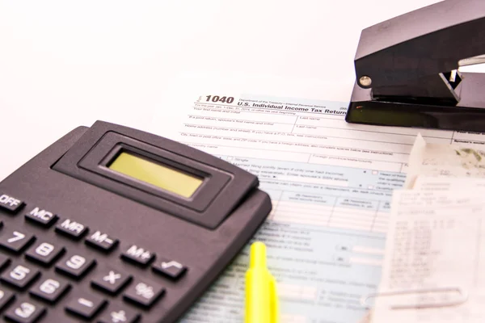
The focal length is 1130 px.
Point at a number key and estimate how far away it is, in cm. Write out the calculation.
Location: (50, 289)
Endpoints: (30, 292), (69, 285)
Span in the image = √((69 − 30)² + (292 − 285)²) = 40 px
Actual span ≈ 1.7 cm
Depth = focal length × actual span / span in the image = 1130 × 1.7 / 40 = 48.0 cm
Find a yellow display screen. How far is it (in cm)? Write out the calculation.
Location: (156, 174)
Endpoints: (113, 161), (197, 187)
Span in the image = √((197 − 113)² + (187 − 161)²) = 88 px
Actual span ≈ 4.1 cm
Depth = focal length × actual span / span in the image = 1130 × 4.1 / 88 = 52.6 cm
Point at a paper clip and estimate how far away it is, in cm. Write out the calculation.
Location: (420, 291)
Endpoints: (360, 299), (467, 296)
Span in the image = √((467 − 360)² + (299 − 296)²) = 107 px
Actual span ≈ 4.3 cm
Depth = focal length × actual span / span in the image = 1130 × 4.3 / 107 = 45.4 cm
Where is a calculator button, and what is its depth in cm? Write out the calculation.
Location: (86, 305)
Endpoints: (65, 307), (107, 302)
Span in the image = √((107 − 65)² + (307 − 302)²) = 42 px
Actual span ≈ 1.7 cm
Depth = focal length × actual span / span in the image = 1130 × 1.7 / 42 = 45.7 cm
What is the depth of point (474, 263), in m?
0.469
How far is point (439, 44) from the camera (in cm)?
53.6
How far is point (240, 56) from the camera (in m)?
0.663
